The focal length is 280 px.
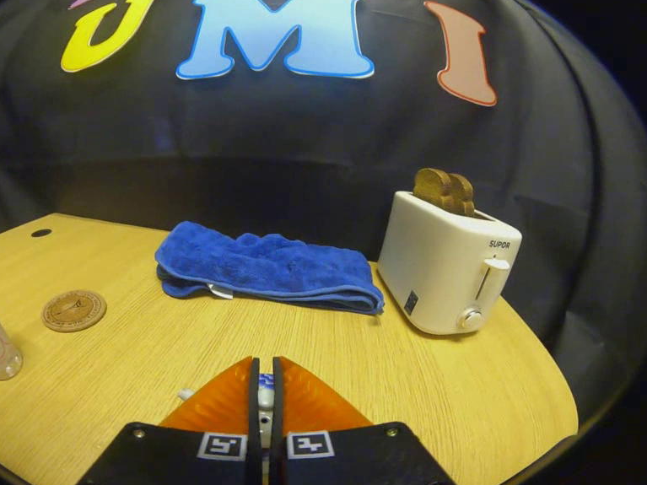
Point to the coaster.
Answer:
(73, 311)

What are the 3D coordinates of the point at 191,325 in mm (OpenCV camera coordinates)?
(-144, 106, 262)

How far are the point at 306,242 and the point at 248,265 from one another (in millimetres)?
178

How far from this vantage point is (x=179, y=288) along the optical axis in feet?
1.02

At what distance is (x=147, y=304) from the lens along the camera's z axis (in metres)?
0.28

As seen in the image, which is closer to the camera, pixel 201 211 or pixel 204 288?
pixel 204 288

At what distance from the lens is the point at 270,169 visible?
0.46 metres

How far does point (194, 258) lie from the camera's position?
1.093 ft

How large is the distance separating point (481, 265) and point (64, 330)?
471 millimetres

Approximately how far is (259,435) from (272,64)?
1.759 feet

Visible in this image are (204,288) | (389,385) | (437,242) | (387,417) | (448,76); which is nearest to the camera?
(387,417)

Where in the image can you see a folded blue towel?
(266, 266)

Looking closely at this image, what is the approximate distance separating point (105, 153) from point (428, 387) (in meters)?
0.72

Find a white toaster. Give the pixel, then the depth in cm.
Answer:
[446,263], 28.4 cm

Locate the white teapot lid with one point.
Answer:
(266,397)

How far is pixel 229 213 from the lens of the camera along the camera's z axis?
49.1 centimetres

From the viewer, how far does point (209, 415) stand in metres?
0.08

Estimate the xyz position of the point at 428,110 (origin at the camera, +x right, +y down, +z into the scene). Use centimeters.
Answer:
(21.1, -27.1, 42.3)

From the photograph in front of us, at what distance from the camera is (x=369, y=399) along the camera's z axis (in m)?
0.20

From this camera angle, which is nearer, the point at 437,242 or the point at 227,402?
the point at 227,402

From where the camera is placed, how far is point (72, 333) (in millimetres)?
181

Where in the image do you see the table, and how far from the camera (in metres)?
(145, 358), 0.193 metres
